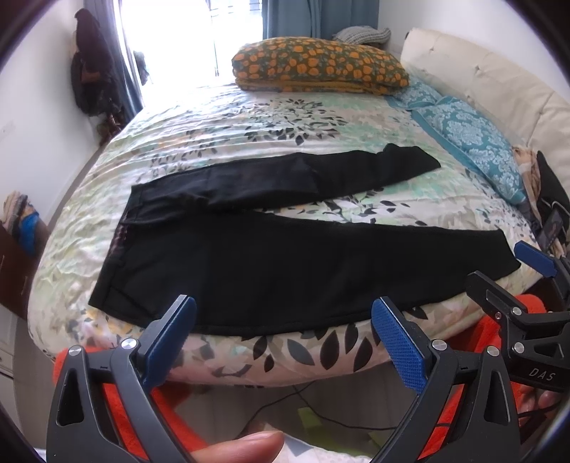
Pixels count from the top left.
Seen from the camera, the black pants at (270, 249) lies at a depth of 366 millimeters.
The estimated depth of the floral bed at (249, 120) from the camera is 730 millimeters.
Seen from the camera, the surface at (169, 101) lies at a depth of 1011 millimeters.
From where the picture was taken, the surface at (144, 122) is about 837 millimeters away.
